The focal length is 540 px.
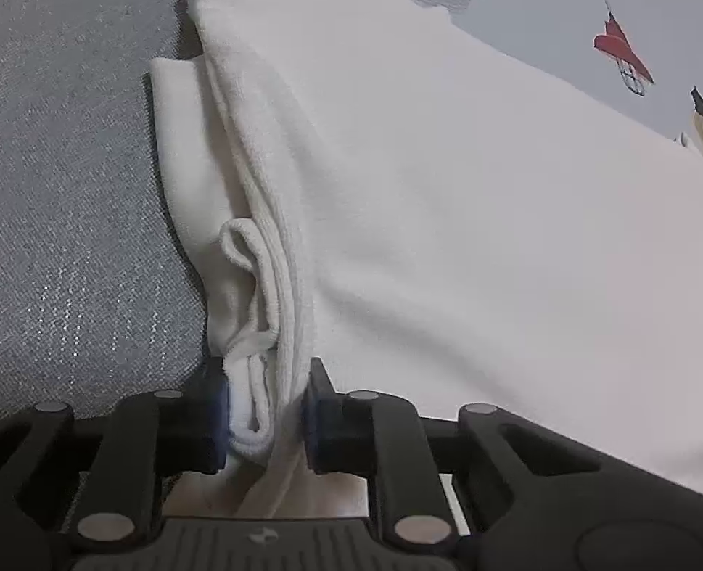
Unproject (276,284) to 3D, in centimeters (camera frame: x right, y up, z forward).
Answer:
(-2.1, 0.0, 14.9)

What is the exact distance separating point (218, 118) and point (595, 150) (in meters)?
0.201

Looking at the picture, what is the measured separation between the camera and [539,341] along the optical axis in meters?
0.212

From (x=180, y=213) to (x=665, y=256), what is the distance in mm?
255

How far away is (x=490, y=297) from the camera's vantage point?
0.204m

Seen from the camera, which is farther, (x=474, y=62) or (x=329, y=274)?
(x=474, y=62)

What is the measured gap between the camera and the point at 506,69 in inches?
9.86

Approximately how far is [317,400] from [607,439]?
17.0 cm

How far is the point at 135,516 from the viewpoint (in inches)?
2.42

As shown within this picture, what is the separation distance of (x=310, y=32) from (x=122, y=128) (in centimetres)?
8.3

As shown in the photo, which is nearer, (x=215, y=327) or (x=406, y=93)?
(x=215, y=327)

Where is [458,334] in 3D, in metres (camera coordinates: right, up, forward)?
(0.039, -0.017, 0.191)

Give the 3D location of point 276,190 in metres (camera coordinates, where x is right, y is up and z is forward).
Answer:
(-0.022, 0.028, 0.158)

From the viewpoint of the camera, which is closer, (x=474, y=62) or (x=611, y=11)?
(x=474, y=62)

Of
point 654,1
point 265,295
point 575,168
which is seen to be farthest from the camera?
point 654,1

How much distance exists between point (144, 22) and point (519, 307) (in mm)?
187

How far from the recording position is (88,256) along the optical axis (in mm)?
161

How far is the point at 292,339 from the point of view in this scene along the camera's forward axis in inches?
5.73

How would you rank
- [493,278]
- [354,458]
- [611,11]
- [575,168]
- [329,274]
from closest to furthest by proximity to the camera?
1. [354,458]
2. [329,274]
3. [493,278]
4. [575,168]
5. [611,11]

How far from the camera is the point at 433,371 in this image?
0.187 m

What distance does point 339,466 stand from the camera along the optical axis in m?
0.105

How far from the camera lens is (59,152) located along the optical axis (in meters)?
0.161

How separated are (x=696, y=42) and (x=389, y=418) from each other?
615 mm
